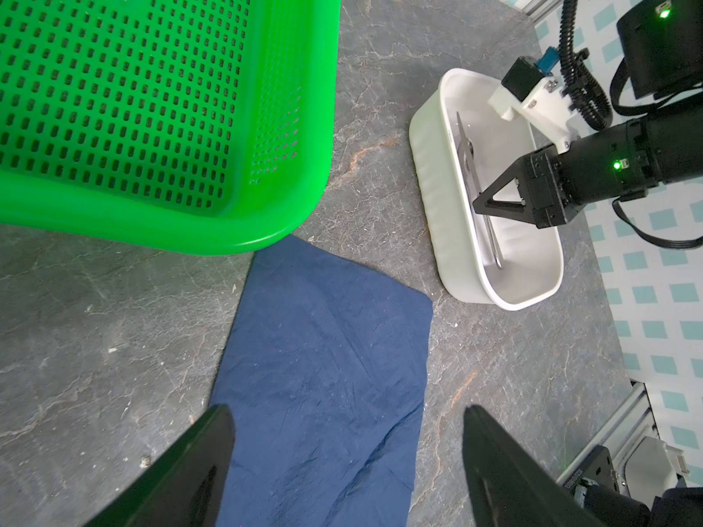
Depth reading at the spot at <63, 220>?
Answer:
10.7 cm
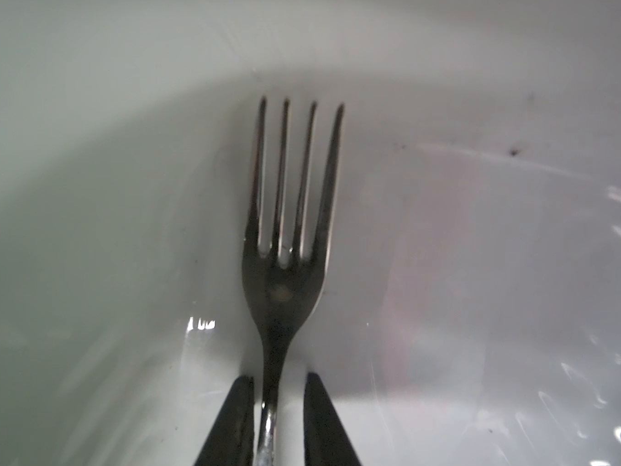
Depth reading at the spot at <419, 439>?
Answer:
10.3 cm
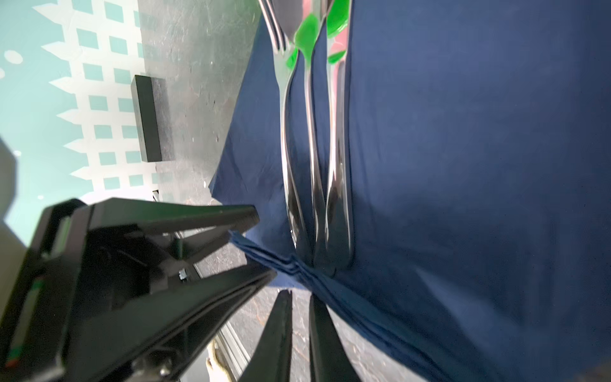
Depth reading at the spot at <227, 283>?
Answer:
10.0 cm
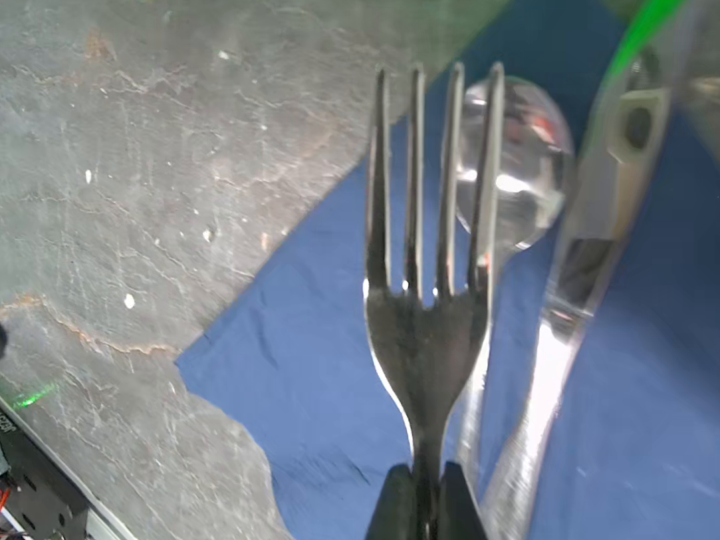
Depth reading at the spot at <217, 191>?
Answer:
19.2 cm
